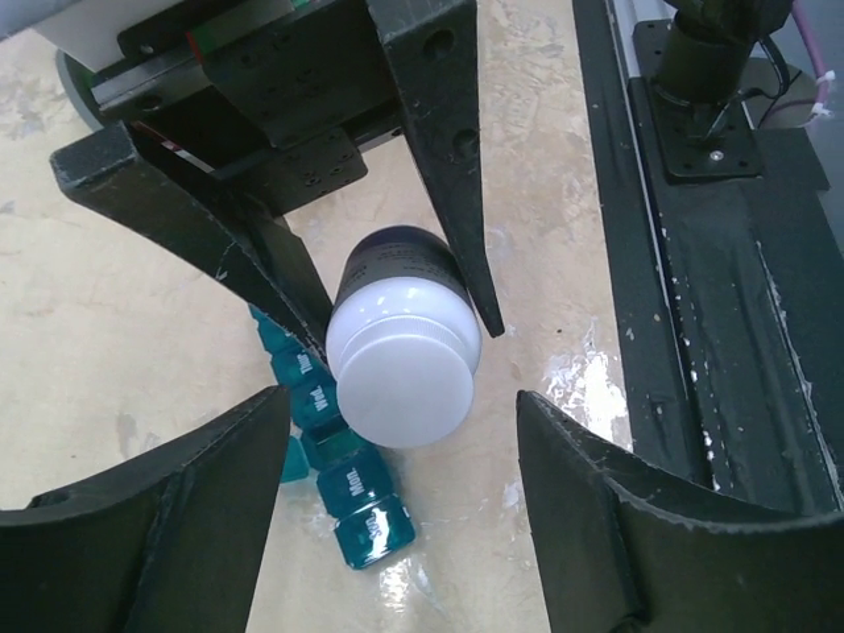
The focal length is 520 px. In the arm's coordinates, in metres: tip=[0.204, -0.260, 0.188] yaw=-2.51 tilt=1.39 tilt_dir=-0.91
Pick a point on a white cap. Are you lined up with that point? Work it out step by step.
White cap: pixel (405, 385)
Spot straight below the gripper: (402, 405)
Offset right in the picture ≈ 0.002 m
Offset up in the picture ≈ 0.003 m
Picture right, in the arm's axes = (cos(yaw), sin(yaw)) = (cos(-2.51), sin(-2.51)) = (-0.807, -0.590)
Picture up, in the arm's axes = (-sin(yaw), cos(yaw)) = (0.590, -0.807)
Move = offset right * picture right + offset up * picture up = 0.002 * (-0.807, -0.590) + 0.003 * (0.590, -0.807) = (0.000, -0.004) m
New position = tip + move = (0.204, -0.260) + (0.000, -0.004) = (0.204, -0.264) m
Distance to move = sqrt(0.000^2 + (-0.004)^2) = 0.004 m
Lined up (within 0.02 m)? 0.004 < 0.02, so yes
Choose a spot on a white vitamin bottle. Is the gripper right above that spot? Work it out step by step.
White vitamin bottle: pixel (402, 346)
Spot straight below the gripper: (402, 405)
Offset right in the picture ≈ 0.003 m
Offset up in the picture ≈ 0.010 m
Picture right, in the arm's axes = (cos(yaw), sin(yaw)) = (cos(-2.51), sin(-2.51)) = (-0.807, -0.590)
Picture up, in the arm's axes = (-sin(yaw), cos(yaw)) = (0.590, -0.807)
Move = offset right * picture right + offset up * picture up = 0.003 * (-0.807, -0.590) + 0.010 * (0.590, -0.807) = (0.003, -0.010) m
New position = tip + move = (0.204, -0.260) + (0.003, -0.010) = (0.207, -0.270) m
Distance to move = sqrt(0.003^2 + (-0.010)^2) = 0.010 m
Lined up (within 0.02 m)? 0.010 < 0.02, so yes
